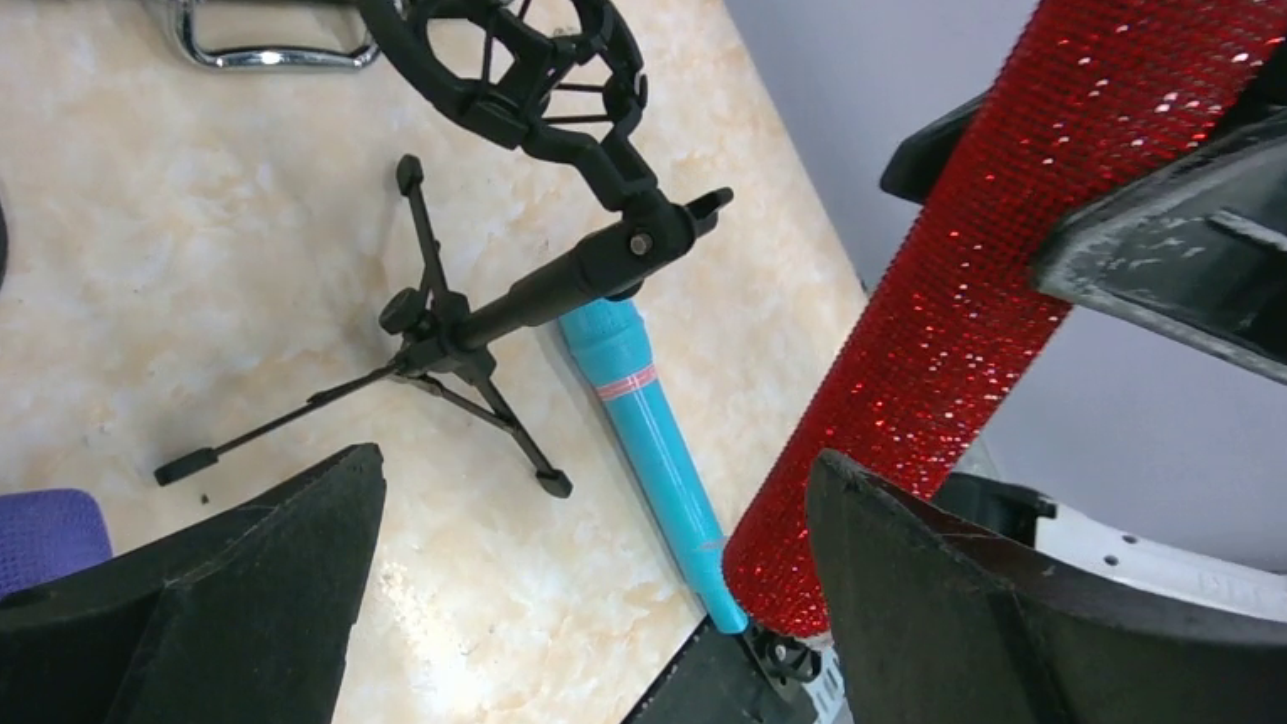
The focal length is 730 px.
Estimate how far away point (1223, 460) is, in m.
0.616
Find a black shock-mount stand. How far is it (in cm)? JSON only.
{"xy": [498, 105], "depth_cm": 20.2}
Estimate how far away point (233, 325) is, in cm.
31.8
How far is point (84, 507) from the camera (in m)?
0.231
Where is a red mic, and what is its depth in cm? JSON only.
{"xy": [1143, 49], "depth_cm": 12.6}
